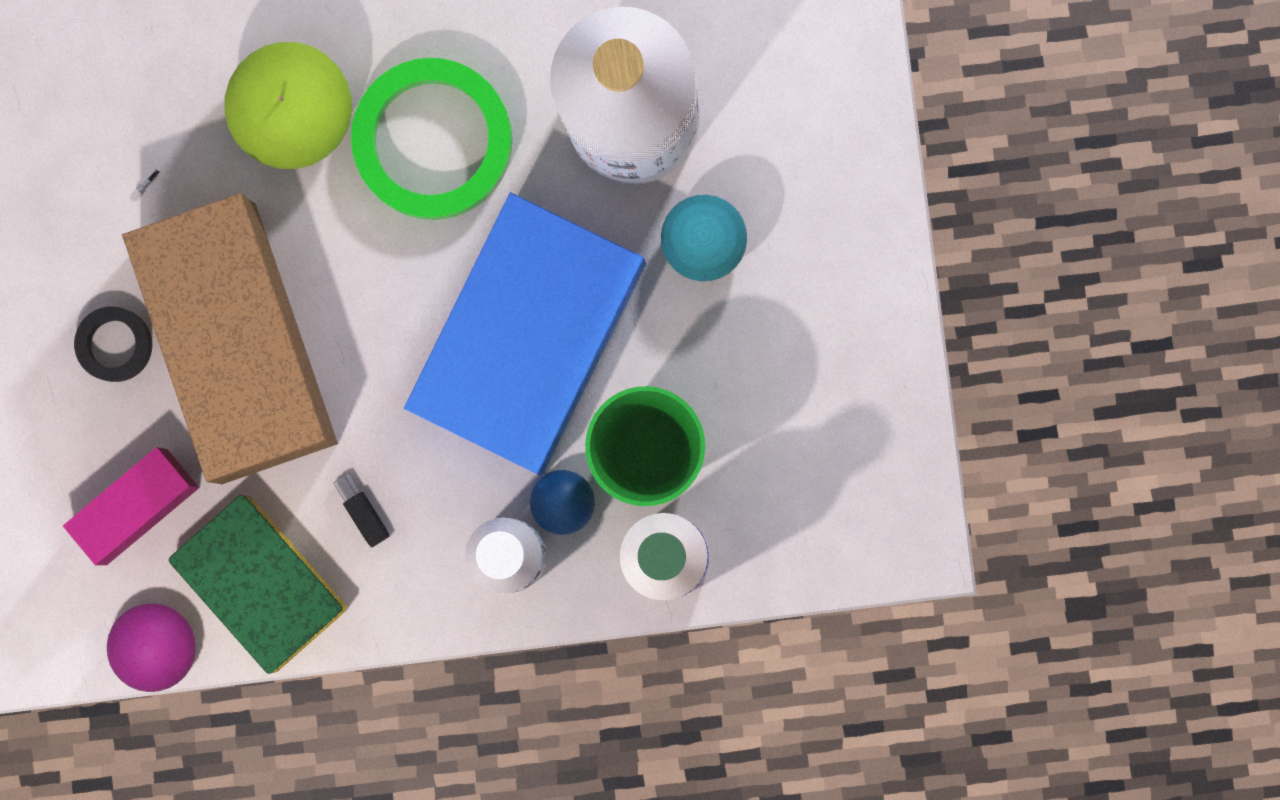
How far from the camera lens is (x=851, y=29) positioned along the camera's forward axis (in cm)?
287.5

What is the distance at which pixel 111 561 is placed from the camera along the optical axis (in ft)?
9.43

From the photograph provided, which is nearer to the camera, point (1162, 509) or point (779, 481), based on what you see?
point (779, 481)

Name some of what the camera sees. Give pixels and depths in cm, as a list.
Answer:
- box (525, 334): 281.3 cm

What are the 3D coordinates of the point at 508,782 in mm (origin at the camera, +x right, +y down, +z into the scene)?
(-105, 305, 3466)

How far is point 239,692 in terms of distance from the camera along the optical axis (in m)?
3.48

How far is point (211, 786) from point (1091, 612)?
28.17 inches

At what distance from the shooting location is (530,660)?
3469 mm

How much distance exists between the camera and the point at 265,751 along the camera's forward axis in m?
3.47

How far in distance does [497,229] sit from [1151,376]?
82.4 cm

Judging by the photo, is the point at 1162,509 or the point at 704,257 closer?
the point at 704,257

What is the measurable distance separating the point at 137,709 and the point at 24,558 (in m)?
0.62

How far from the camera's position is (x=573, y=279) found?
2814 millimetres

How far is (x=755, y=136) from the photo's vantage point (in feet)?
9.43

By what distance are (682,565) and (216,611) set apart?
33.6cm

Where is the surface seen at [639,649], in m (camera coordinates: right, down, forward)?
(0.000, 0.199, 3.467)

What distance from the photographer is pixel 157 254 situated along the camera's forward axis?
110.13 inches
